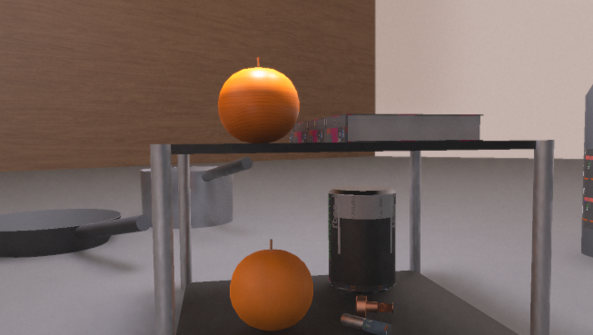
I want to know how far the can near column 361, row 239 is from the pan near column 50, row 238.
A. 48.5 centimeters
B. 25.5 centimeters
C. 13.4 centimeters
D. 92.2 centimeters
A
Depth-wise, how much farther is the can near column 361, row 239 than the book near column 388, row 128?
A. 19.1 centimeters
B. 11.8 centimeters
B
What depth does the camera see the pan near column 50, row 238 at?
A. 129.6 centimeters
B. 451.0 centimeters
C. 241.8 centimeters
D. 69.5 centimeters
D
